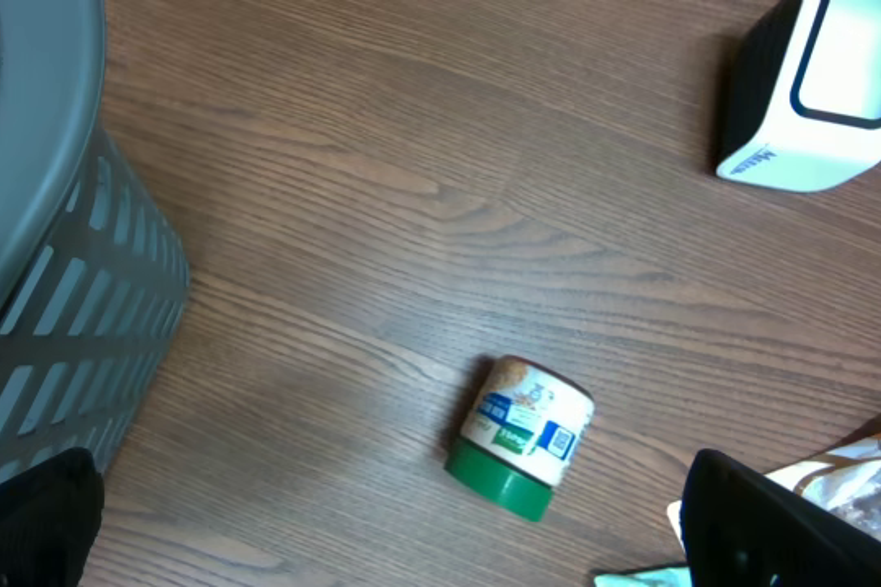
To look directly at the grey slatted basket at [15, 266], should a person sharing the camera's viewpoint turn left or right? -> left
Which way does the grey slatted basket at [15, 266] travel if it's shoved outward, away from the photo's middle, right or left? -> left
